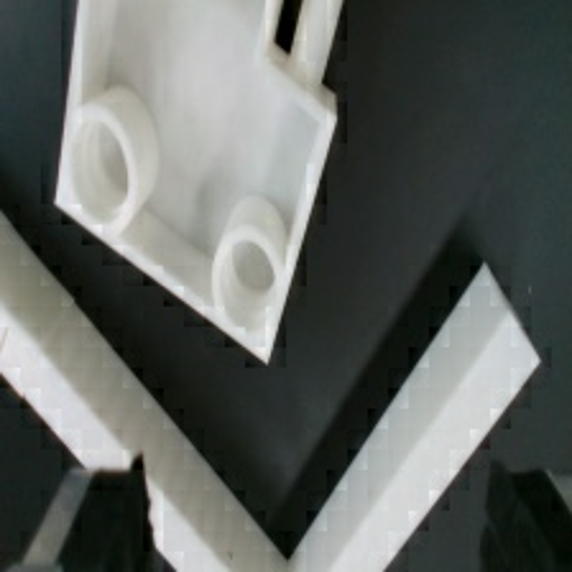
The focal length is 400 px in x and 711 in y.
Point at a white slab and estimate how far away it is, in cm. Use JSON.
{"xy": [195, 146], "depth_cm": 19.1}
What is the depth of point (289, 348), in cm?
21.6
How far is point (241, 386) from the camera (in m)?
0.224
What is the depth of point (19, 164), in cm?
20.3
